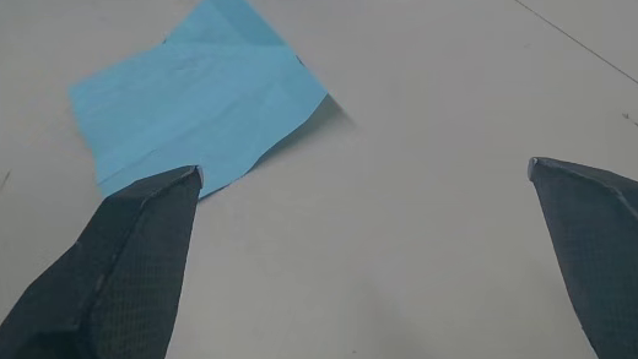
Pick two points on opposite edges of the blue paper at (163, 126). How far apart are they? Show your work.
Real span ≈ 12.5 cm
Opposite edges: (97, 175), (281, 40)
Span in pixels = √((281 − 97)² + (175 − 40)²) = 228 px
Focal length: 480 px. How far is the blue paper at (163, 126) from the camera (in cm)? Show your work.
Depth = focal length × real span / span in pixels = 480 × 12.5 / 228 = 26.3 cm
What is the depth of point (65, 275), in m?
0.061
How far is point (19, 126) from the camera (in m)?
0.285
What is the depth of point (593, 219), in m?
0.079
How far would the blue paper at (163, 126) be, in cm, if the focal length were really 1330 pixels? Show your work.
Depth = focal length × real span / span in pixels = 1330 × 12.5 / 228 = 72.9 cm
